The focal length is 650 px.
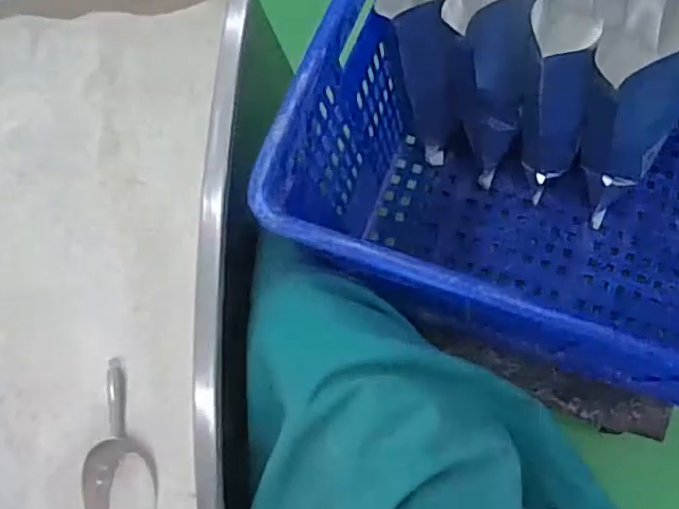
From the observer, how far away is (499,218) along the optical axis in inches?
33.22

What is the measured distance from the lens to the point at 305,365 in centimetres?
47.7

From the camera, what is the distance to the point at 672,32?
0.644 m

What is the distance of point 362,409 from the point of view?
0.461m

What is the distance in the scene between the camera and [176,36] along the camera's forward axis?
69.7 centimetres

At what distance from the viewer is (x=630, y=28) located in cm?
64.6

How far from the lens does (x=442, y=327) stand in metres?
0.815
